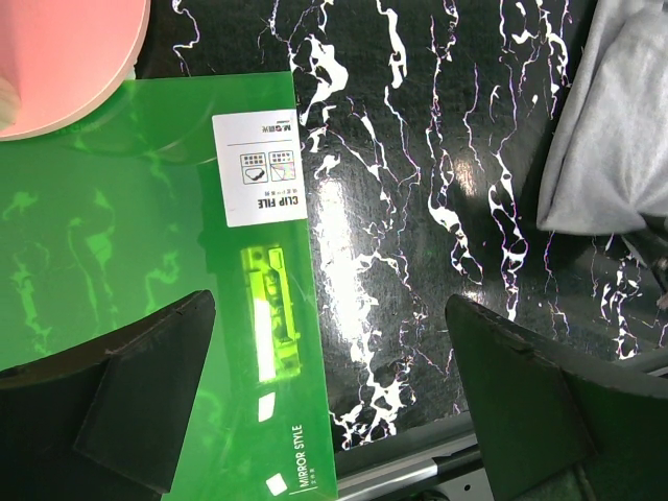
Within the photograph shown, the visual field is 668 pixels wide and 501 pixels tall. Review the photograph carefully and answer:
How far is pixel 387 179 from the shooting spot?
0.301m

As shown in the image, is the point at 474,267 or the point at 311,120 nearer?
the point at 311,120

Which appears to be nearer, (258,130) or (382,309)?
(258,130)

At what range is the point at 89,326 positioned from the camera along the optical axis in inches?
10.06

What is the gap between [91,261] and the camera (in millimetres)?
250

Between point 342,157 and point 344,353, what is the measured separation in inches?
5.81

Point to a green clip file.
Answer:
(125, 230)

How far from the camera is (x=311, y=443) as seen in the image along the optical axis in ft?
0.993

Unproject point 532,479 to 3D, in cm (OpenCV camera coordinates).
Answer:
(4.3, 5.0, 8.9)

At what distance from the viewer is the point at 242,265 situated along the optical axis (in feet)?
0.891

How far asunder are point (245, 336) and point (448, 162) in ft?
0.651

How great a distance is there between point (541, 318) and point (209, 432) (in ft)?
0.964

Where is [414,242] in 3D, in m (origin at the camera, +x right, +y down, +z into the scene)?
(0.062, -0.009, 0.316)

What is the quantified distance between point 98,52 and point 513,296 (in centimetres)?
34.4

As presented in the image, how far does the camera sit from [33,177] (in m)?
0.235

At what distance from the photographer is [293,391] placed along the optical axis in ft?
0.963

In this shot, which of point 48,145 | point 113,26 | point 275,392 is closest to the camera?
point 113,26

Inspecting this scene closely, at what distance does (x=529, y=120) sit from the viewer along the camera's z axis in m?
0.328
